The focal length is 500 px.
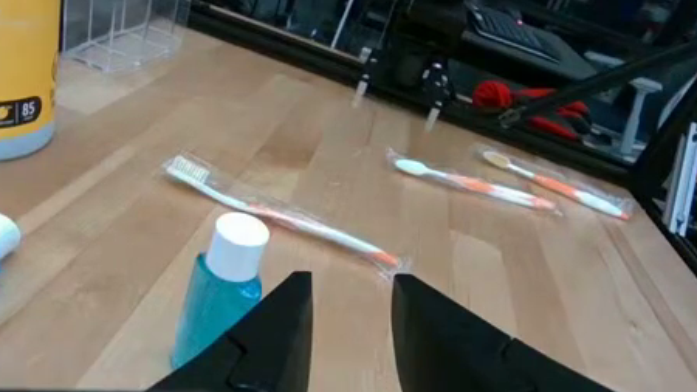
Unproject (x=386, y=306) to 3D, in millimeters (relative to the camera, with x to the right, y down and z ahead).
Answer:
(24, 73, 336)

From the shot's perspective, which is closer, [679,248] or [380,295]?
[380,295]

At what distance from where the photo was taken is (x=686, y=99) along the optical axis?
27.17 inches

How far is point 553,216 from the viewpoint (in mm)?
568

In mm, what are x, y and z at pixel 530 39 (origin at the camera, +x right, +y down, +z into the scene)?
(410, -355, 1183)

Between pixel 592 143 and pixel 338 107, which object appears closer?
pixel 338 107

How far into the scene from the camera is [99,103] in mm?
437

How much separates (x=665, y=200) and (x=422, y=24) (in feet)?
1.342

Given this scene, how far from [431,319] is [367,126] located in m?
0.541

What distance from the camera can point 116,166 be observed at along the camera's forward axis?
0.365 meters

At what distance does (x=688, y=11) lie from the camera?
3267 mm

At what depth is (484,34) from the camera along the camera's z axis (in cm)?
109.1

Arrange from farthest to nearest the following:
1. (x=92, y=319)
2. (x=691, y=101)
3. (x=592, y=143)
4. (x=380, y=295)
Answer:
(x=592, y=143) → (x=691, y=101) → (x=380, y=295) → (x=92, y=319)

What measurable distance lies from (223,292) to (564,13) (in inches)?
145.87

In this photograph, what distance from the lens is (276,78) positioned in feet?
2.148

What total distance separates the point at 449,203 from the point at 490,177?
0.124m

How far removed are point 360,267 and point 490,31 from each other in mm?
891

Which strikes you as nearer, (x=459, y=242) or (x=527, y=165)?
(x=459, y=242)

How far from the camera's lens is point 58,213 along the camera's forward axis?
30.0cm

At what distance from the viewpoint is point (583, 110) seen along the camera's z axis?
2.707ft

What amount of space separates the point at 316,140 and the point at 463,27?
276 millimetres

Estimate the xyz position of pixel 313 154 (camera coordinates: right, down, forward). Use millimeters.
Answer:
(-36, -41, 498)

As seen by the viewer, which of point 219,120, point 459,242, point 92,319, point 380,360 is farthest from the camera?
point 219,120
